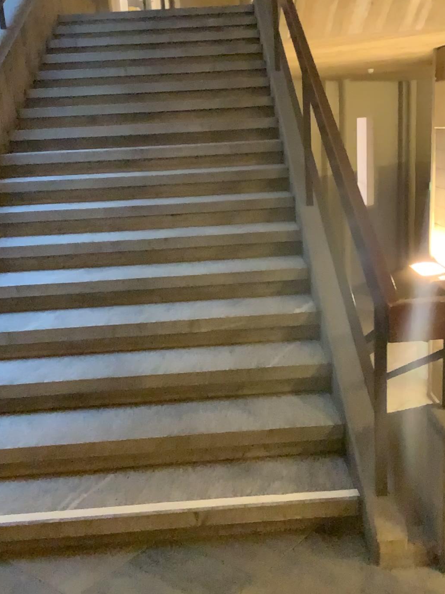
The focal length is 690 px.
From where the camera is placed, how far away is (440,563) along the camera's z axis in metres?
2.30

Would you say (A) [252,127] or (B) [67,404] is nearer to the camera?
(B) [67,404]

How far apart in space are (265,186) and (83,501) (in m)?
2.52

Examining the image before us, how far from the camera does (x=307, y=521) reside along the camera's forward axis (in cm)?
256

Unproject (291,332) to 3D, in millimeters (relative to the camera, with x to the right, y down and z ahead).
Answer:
(342, 175, 3394)

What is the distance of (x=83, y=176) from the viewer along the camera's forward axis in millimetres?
4479

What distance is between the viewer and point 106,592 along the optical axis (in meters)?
2.31

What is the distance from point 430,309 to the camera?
2.08m

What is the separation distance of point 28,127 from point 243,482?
11.0 ft

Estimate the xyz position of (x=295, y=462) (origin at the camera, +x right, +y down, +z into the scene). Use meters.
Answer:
(0.30, 0.68, 2.82)

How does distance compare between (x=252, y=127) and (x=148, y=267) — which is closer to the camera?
(x=148, y=267)

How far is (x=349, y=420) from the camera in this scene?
2.67 meters

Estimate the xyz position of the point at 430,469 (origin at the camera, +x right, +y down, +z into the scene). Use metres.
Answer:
(0.78, 0.64, 2.54)

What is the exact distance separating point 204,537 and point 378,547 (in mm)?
640

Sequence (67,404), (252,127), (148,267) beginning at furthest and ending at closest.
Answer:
(252,127)
(148,267)
(67,404)

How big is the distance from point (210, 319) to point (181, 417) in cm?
63

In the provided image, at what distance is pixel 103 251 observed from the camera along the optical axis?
3902 mm

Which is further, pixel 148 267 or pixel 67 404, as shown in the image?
pixel 148 267

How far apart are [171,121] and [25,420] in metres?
2.67

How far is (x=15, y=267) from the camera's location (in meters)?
3.83

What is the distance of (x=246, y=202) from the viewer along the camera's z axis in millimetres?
4333

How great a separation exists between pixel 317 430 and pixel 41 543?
1.16 metres

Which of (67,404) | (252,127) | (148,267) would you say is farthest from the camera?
(252,127)
